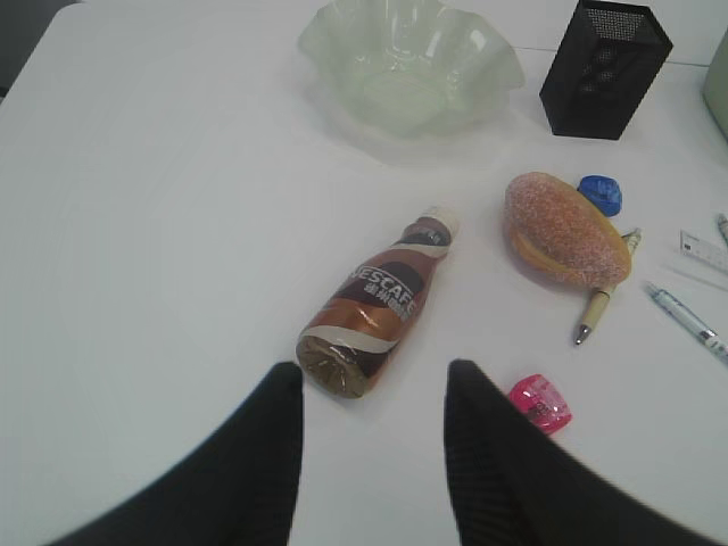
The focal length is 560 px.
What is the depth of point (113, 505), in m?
0.316
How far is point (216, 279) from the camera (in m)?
0.418
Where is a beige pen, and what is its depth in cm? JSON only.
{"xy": [600, 298], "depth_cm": 43.7}
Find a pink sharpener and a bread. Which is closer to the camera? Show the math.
Pink sharpener: pixel (537, 398), depth ≈ 37.0 cm
Bread: pixel (560, 232), depth ≈ 41.8 cm
Depths: 37.0 < 41.8
Closer to the camera: pink sharpener
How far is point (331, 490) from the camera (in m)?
0.334
